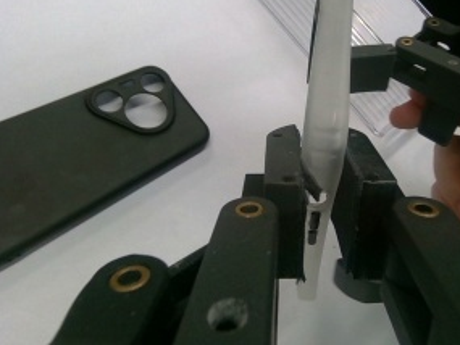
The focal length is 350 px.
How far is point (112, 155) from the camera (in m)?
0.228
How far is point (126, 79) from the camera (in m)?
0.254
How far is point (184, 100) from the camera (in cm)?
26.8
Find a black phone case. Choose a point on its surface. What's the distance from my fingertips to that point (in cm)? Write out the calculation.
Where the fingertips would meet: at (308, 157), depth: about 11.2 cm
Black phone case: at (41, 168), depth: about 20.9 cm
Ahead = object depth - fingertip depth = 20.9 - 11.2 = 9.7 cm
Right of the fingertips: about -15.2 cm
Down from the fingertips: about 0.8 cm
Distance = sqrt(ahead^2 + right^2 + down^2) = sqrt(9.7^2 + (-15.2)^2 + 0.8^2) = 18.0 cm
